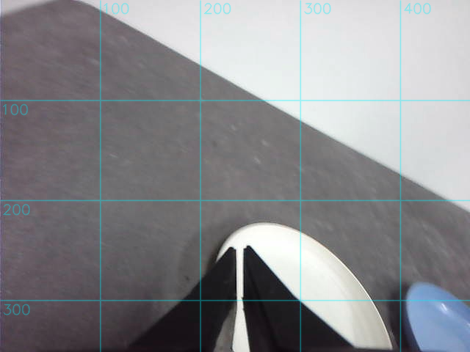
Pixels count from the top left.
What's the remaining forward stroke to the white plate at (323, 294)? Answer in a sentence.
The white plate at (323, 294) lies ahead of the gripper tips, along the gripper axis, by 20.1 centimeters.
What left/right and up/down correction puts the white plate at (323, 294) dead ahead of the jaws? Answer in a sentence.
The end effector points straight at the white plate at (323, 294) after shifting 9.2 centimeters right and 18.6 centimeters down.
